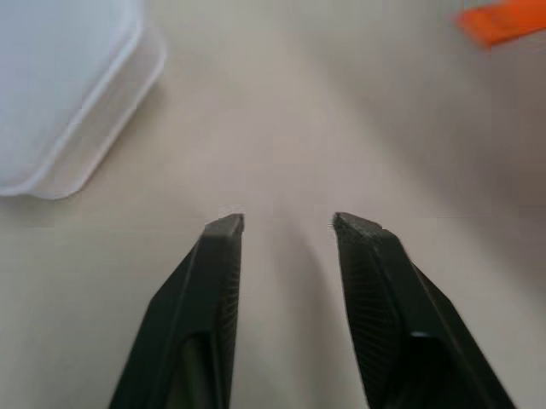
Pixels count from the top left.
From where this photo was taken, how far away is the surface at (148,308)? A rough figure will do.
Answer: 6 cm
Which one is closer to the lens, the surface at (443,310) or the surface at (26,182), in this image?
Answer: the surface at (443,310)
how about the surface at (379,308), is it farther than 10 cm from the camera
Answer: no
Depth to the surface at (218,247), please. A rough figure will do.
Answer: 7 cm
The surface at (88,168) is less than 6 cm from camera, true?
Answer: no
